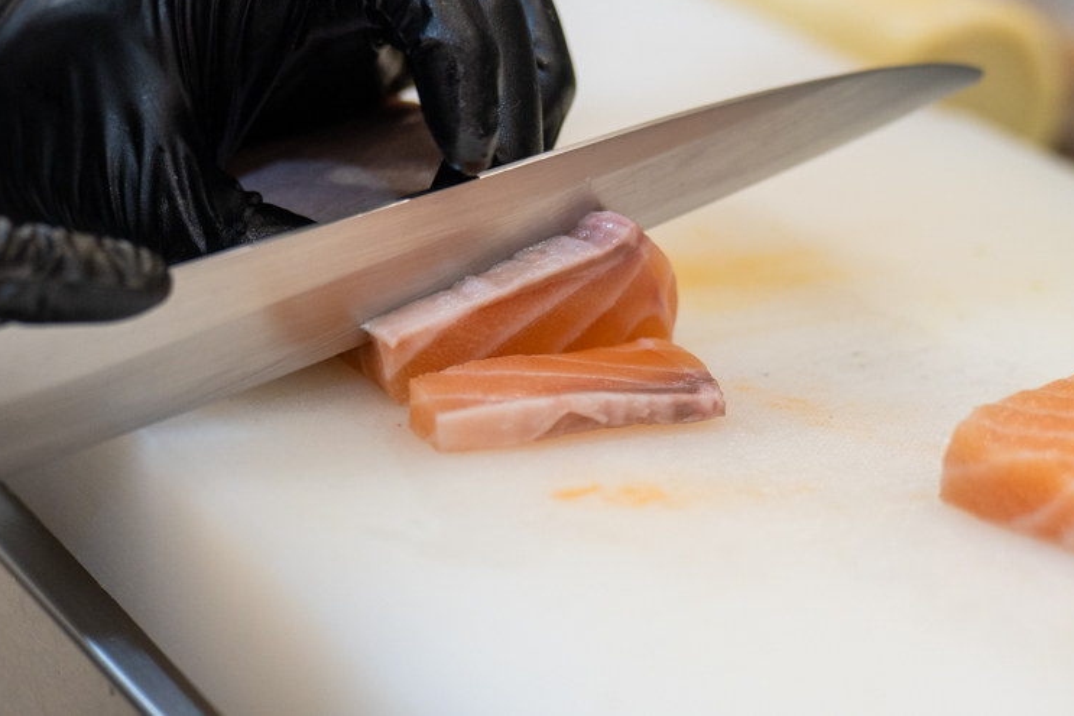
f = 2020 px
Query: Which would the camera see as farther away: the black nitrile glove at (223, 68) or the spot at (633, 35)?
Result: The spot at (633, 35).
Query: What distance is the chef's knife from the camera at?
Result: 0.41 m.
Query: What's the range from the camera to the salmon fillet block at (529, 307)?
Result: 0.43 m.
